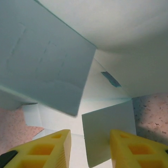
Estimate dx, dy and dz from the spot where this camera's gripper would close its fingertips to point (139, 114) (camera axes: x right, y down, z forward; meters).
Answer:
(0.047, -0.007, 0.032)

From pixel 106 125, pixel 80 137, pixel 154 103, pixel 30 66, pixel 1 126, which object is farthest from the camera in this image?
pixel 1 126

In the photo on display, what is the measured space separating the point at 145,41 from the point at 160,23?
1.2 cm

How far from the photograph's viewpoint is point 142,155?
0.058 metres

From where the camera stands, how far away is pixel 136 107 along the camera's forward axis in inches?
4.97

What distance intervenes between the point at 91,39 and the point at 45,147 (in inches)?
2.58

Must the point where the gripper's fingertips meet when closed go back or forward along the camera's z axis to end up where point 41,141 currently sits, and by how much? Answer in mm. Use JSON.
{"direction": "back", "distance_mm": 20}

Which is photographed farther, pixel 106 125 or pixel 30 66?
pixel 106 125

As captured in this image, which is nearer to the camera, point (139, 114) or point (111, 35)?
point (111, 35)

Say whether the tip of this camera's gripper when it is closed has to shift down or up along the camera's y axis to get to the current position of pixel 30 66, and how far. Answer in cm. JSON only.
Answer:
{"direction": "up", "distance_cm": 4.3}

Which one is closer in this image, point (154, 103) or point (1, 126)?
point (154, 103)

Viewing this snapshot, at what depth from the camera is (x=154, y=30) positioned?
0.069 metres

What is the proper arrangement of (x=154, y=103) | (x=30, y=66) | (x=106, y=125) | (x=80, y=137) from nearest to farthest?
1. (x=30, y=66)
2. (x=106, y=125)
3. (x=154, y=103)
4. (x=80, y=137)

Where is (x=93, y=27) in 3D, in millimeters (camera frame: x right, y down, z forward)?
(5, -31, 74)

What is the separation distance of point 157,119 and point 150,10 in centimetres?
9.1

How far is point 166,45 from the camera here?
76 millimetres

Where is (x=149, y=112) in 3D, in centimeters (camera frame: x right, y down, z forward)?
(5.8, 2.5, 12.0)

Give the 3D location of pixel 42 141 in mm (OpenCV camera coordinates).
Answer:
(-22, 31, 72)

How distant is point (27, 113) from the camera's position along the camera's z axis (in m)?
0.230

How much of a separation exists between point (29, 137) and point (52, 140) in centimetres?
18.3

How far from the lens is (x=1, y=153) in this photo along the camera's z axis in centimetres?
29.2

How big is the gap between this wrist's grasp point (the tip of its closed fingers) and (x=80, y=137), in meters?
0.078

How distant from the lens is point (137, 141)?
70 mm

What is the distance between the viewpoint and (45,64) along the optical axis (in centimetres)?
6.4

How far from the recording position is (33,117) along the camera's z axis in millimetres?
219

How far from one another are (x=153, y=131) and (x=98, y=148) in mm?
59

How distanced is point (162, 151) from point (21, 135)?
245mm
